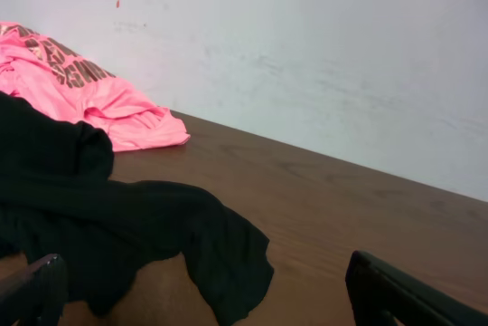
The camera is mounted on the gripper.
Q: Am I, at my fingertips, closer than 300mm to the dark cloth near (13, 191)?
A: Yes.
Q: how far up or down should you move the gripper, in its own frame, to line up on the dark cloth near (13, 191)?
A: Down 49mm.
